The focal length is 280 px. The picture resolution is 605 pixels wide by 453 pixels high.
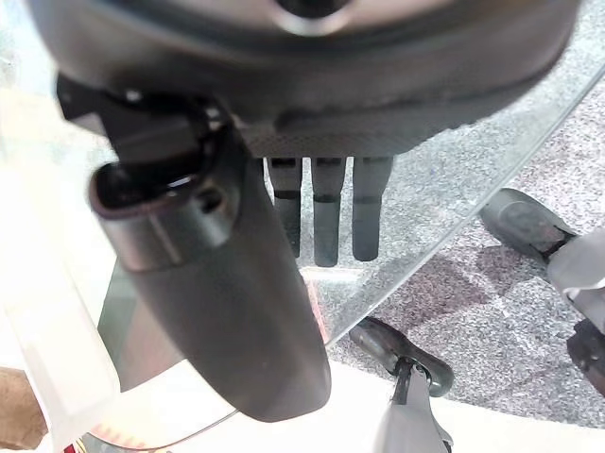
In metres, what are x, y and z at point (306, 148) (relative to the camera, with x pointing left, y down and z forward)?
(-0.001, -0.022, 0.071)

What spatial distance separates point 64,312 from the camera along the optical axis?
29.2cm

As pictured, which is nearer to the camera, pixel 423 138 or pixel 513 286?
pixel 423 138

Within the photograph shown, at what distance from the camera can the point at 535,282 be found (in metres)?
0.488

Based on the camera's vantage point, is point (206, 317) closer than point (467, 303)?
Yes

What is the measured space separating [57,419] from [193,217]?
0.317m

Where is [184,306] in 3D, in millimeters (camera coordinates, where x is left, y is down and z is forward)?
(26, 16, 63)

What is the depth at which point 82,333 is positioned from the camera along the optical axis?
0.296 meters

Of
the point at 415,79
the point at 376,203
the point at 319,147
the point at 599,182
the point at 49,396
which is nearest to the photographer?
the point at 415,79

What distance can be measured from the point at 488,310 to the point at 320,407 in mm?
547

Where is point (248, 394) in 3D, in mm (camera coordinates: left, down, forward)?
(15, 47, 83)

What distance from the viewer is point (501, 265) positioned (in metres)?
0.507

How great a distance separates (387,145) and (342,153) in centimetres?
1.1

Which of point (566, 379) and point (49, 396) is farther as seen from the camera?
point (566, 379)

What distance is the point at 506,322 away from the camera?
51.5cm

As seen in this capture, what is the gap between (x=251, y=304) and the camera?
0.069 metres

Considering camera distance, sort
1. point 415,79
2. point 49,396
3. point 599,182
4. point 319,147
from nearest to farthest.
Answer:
point 415,79, point 319,147, point 49,396, point 599,182

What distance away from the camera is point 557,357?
0.493 m

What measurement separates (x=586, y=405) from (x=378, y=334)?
368 millimetres

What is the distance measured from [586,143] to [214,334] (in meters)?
0.650

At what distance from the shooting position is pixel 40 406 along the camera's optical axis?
0.243 m

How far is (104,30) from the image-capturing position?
0.041m

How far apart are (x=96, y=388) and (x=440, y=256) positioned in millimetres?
549
